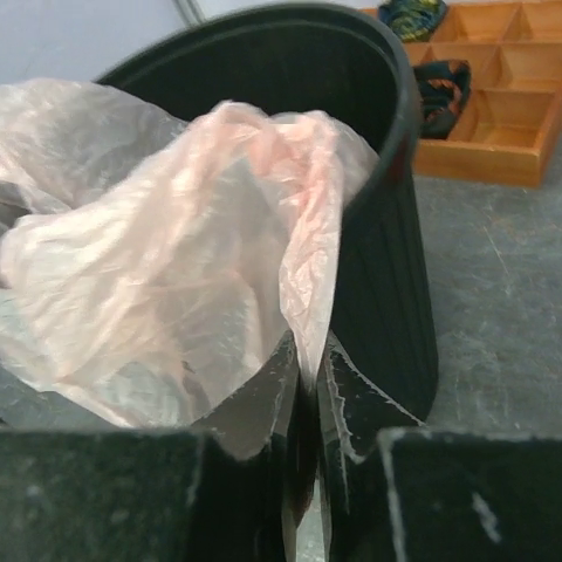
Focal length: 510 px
(1) How should I move, left or right, to get my gripper in line with the trash bin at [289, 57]? Tell me briefly.
Solution: Left, as far as I can tell.
(2) Tell me how much farther the gripper must advance to line up with the trash bin. Tell me briefly.
Solution: 0.226 meters.
(3) What about the trash bag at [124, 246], within 0.1 meters of the jaw tips?
Solution: yes
